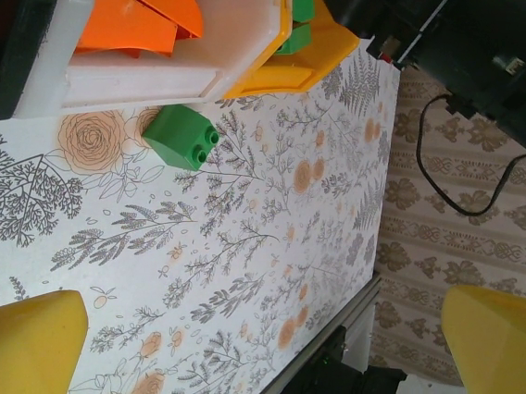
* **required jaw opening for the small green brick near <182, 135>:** 0.041 m
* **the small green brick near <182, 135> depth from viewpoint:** 0.229 m
